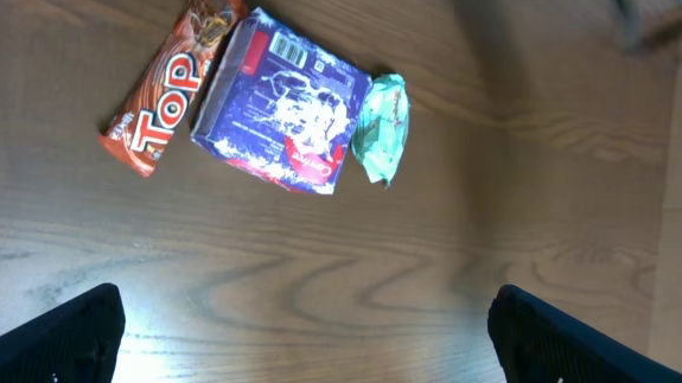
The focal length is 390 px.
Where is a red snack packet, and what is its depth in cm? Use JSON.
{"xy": [134, 139], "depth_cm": 30.2}
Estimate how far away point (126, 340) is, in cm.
32.6
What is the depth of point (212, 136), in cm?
29.9
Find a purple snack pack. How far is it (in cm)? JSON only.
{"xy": [280, 110], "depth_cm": 31.7}
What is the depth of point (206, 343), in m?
0.357
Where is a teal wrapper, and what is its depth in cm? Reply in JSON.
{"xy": [380, 135], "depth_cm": 38.3}
